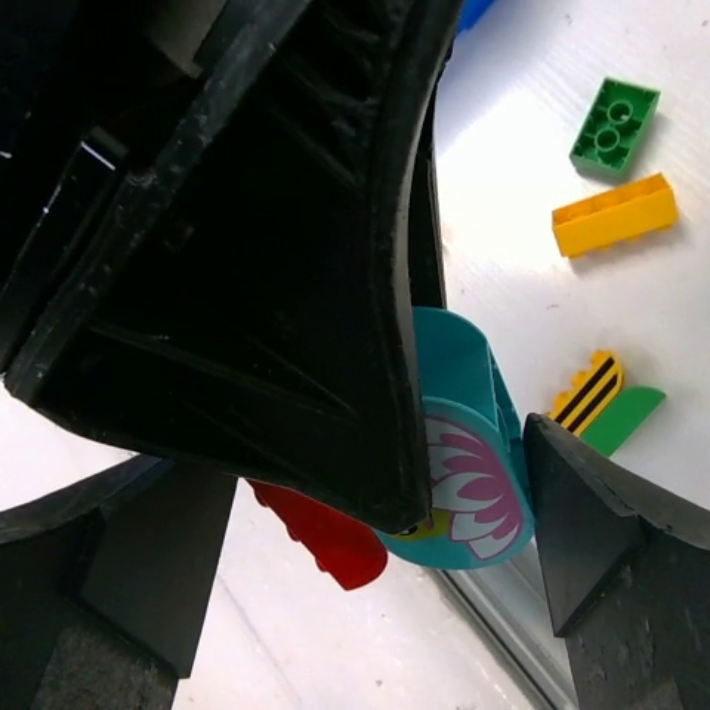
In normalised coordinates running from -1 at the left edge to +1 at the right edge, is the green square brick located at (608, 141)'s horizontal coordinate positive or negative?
positive
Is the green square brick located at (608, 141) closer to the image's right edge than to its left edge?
yes
